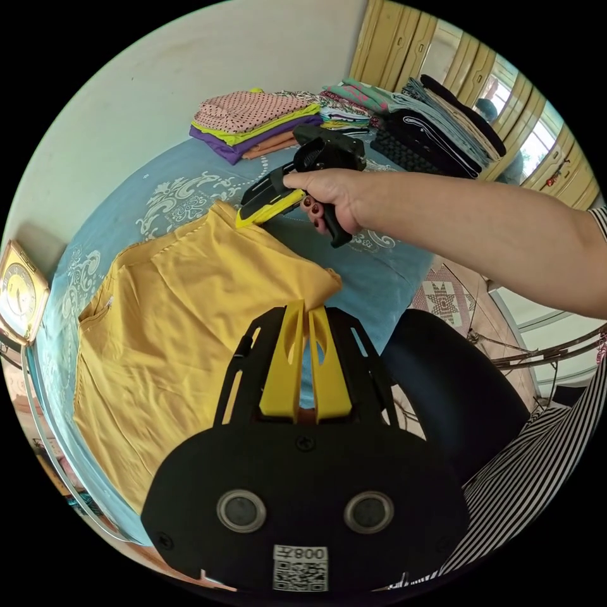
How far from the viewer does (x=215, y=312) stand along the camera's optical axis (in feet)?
0.615

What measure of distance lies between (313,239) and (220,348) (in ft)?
0.601

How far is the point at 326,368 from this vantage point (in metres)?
0.078

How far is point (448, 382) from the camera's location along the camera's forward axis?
0.538ft

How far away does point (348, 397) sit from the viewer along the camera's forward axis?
6.6 centimetres

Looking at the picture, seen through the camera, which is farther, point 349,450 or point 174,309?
point 174,309

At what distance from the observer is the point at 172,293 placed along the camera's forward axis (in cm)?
18.9

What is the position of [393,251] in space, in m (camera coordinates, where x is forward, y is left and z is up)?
(0.243, -0.131, 0.086)

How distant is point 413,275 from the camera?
0.776 feet

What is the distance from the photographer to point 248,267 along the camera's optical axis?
0.204 m

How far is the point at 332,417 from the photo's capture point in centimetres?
6.1

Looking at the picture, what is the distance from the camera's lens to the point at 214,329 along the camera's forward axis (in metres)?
0.182

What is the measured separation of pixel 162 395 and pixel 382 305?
28.9 cm

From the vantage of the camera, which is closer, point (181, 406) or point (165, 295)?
point (181, 406)

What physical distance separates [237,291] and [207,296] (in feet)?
0.123

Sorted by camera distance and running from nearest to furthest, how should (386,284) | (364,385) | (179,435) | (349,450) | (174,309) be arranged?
(349,450) → (364,385) → (179,435) → (174,309) → (386,284)

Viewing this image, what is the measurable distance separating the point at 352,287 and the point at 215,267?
175 mm

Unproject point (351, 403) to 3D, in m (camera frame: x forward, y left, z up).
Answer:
(0.064, -0.018, -0.038)

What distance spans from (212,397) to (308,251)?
21.0cm

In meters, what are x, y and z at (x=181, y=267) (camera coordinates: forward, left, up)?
(0.201, 0.171, 0.055)

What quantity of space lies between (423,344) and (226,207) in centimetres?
34.5

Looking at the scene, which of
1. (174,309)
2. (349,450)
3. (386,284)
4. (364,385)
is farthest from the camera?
(386,284)

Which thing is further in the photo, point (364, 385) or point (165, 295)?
point (165, 295)
